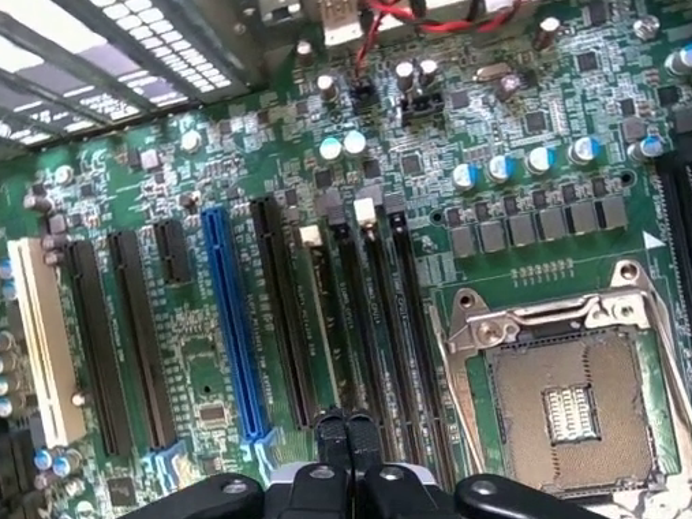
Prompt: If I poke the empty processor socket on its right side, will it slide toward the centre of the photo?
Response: yes

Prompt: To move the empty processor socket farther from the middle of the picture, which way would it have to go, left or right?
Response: right

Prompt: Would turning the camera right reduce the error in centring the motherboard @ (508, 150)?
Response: yes

